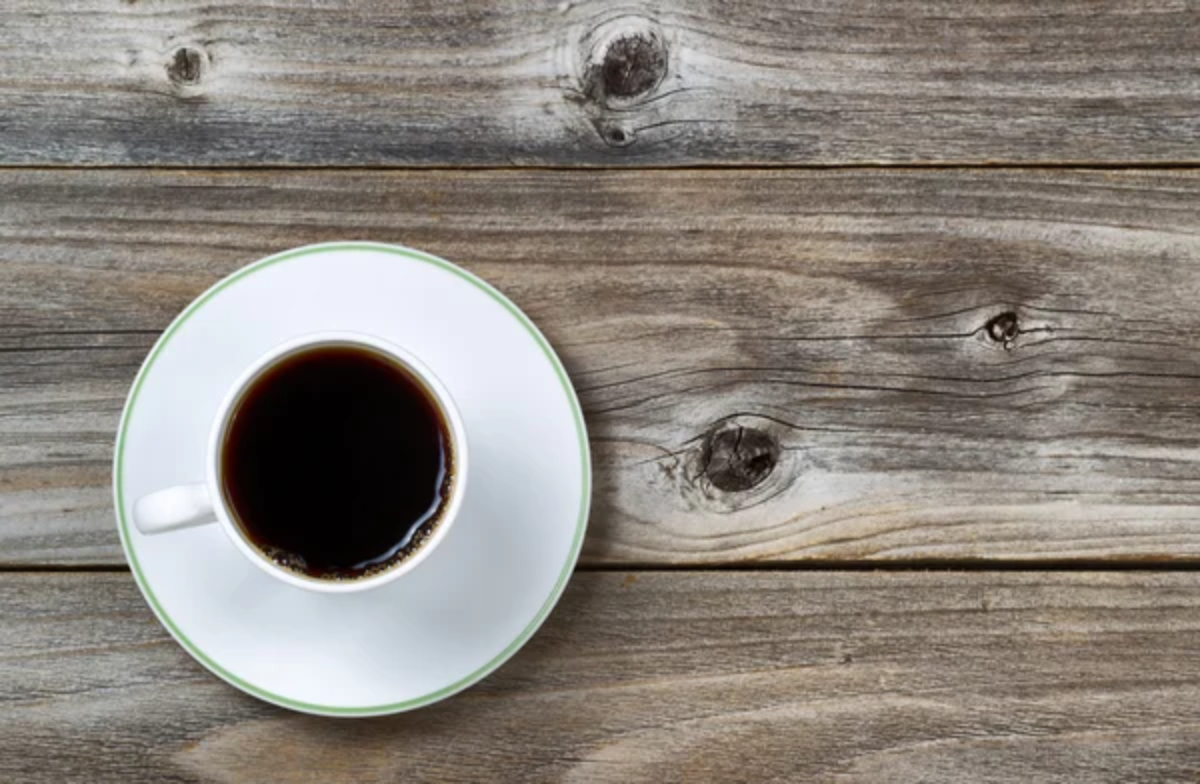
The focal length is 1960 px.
1. Can you measure the wood knot seen at [625, 63] to the white coffee cup seen at [215, 501]? (in cm)
21.0
2. Is the cup handle more in the foreground than the wood knot seen at [625, 63]? Yes or no?
Yes.
3. How far into the scene is the white saucer, counting from the camera? (in cm)
64.1
4. Work out how far the white coffee cup is from the camera's viewpoint. (in cm)
59.1
5. What's the length of the vector from the white saucer seen at [471, 559] to the cup handle seen at [175, 509]? (in cm)
10.2
6. Say the depth of the spot at pixel [335, 195]. (in cm)
67.2
